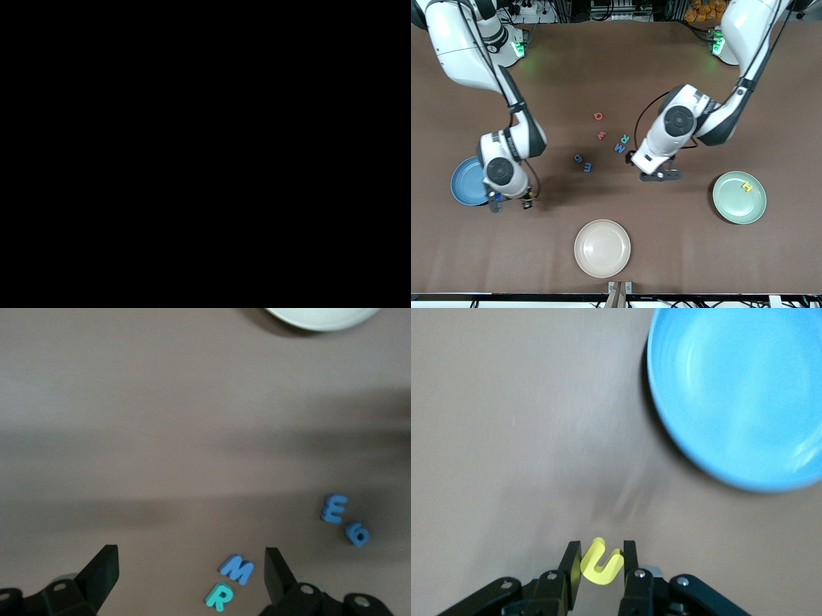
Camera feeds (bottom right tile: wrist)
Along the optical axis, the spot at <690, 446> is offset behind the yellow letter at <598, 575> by 48 mm.
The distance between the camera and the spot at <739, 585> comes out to 211 mm.
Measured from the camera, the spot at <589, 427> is 204 mm away.
